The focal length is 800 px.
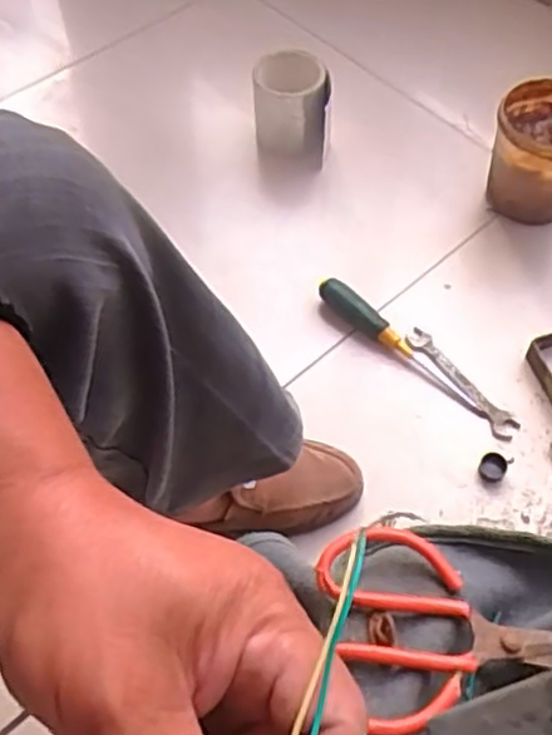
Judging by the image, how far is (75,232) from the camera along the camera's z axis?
1.216ft

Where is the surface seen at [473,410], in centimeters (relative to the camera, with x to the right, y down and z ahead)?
(20.9, 4.5, 83.7)

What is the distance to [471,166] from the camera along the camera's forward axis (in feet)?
3.318

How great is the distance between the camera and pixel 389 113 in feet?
3.800

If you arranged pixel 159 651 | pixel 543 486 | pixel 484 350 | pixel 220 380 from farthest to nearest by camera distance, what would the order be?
pixel 484 350, pixel 543 486, pixel 220 380, pixel 159 651

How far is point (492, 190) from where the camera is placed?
3.109 ft

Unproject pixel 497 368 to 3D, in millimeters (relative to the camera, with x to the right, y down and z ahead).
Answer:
(240, 0, 857)

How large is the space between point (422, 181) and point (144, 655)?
0.874 m

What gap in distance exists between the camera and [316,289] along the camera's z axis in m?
0.927

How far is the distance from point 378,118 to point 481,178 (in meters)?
0.238

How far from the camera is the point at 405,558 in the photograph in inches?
18.12

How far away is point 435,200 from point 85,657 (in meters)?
0.851

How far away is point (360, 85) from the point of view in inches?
46.53

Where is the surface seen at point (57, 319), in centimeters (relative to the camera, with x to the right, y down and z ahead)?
(-10.2, -2.3, 37.6)

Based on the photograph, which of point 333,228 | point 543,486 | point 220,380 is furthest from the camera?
point 333,228

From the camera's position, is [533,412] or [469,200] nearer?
[533,412]

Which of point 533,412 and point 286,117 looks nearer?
point 533,412

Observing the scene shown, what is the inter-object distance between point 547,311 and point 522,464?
195mm

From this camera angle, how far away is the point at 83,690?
217mm

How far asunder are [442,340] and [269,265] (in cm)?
22.2

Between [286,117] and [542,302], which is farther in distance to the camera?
[286,117]

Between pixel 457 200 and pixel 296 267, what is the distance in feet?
0.736

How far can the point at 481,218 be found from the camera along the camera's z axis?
96.8 cm
